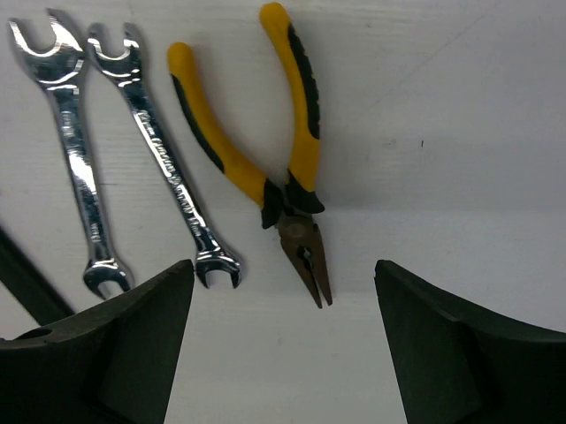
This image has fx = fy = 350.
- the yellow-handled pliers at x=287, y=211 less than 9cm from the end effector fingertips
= yes
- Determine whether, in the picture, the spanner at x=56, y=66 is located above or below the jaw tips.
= above
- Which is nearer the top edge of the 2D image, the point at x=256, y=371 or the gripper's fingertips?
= the gripper's fingertips
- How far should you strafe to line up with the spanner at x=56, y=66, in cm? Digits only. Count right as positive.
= -10.4
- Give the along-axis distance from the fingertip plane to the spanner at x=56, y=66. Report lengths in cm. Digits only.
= 7.5
